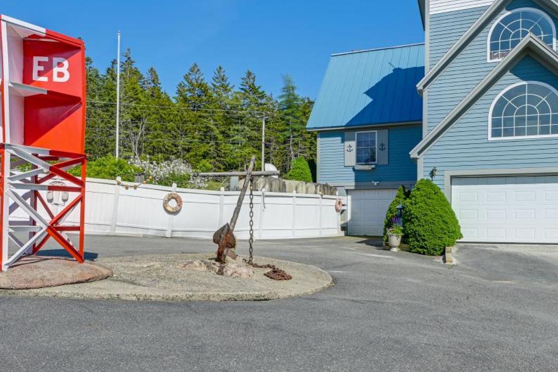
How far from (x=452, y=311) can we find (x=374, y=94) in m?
18.7

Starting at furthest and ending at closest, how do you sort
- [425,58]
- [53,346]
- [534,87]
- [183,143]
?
[183,143] > [425,58] > [534,87] > [53,346]

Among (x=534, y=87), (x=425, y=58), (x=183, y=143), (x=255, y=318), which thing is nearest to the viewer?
(x=255, y=318)

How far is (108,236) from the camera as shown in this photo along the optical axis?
16047 millimetres

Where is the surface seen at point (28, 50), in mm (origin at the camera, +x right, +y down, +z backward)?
(-3885, -2080, -7714)

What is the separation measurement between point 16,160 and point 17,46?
5.71 ft

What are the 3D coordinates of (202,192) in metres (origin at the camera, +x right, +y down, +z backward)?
(-2.74, 0.24, -17.70)

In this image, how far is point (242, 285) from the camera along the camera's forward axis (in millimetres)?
7725

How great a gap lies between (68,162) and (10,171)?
90 centimetres

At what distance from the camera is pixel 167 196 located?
17.1 metres

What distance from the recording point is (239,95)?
6232 cm

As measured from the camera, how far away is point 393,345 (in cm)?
532

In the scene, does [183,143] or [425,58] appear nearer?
[425,58]

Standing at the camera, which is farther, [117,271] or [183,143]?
[183,143]

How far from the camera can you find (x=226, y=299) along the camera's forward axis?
6888mm

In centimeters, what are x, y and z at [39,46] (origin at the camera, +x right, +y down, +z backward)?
(-372, -214, -773)

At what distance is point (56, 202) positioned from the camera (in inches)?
579

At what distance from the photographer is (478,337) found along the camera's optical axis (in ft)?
19.6

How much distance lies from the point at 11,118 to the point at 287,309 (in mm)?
5041

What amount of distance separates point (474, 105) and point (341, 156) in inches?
332

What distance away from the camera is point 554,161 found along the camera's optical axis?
1567cm

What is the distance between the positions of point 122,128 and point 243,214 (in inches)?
1571

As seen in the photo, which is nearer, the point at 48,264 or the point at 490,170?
the point at 48,264
